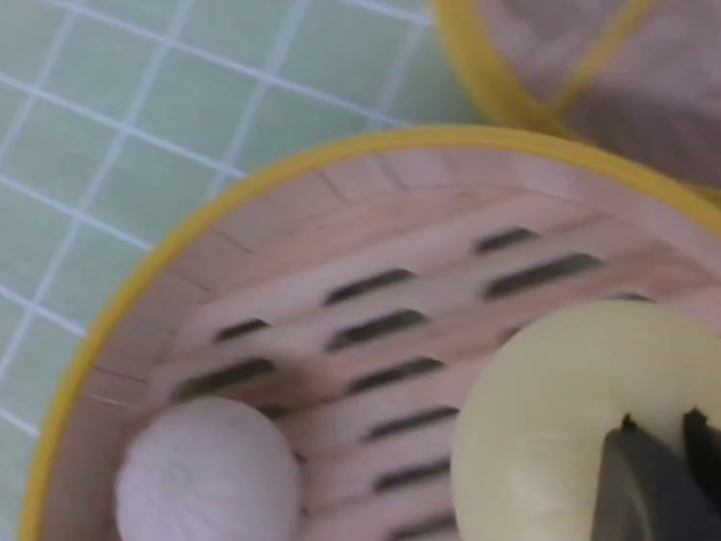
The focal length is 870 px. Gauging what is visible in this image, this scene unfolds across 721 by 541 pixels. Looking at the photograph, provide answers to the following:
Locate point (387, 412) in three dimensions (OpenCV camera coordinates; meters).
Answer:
(0.008, 0.044, 0.271)

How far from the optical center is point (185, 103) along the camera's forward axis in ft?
1.104

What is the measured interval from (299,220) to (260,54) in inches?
3.17

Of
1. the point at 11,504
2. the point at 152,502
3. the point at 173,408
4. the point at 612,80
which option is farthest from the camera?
the point at 11,504

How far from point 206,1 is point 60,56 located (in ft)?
0.226

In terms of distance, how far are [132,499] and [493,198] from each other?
5.57 inches

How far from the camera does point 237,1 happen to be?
341mm

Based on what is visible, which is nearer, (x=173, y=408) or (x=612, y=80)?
(x=173, y=408)

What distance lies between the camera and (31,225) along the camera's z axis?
346 mm

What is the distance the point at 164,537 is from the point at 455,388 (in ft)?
0.314

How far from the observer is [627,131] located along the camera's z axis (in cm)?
27.6

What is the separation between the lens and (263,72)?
32.9 cm

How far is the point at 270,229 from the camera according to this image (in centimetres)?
28.7

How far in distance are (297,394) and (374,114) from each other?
103 millimetres

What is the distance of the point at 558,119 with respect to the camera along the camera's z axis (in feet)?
0.924

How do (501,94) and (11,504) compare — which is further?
(11,504)

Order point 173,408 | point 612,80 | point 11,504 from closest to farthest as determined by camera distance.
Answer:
1. point 173,408
2. point 612,80
3. point 11,504

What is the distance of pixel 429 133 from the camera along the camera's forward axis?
0.252m

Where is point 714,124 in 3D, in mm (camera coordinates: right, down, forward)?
(107, -44, 272)

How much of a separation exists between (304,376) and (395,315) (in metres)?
0.036

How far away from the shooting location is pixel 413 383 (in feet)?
0.890

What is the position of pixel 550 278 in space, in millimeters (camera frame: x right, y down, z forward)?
(58, 2, 269)

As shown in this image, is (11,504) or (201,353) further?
(11,504)
